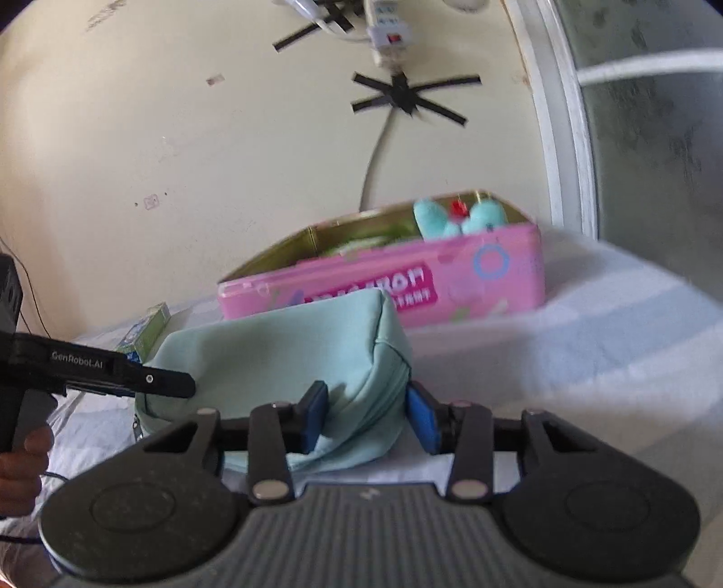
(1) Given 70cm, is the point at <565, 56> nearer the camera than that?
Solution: Yes
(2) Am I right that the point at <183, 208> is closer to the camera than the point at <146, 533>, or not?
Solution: No
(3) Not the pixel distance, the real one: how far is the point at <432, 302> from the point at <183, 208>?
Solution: Estimated: 50.7cm.
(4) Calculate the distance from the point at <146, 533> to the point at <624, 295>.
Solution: Roughly 32.0cm.
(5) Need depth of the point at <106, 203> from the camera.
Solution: 50.7cm or so.
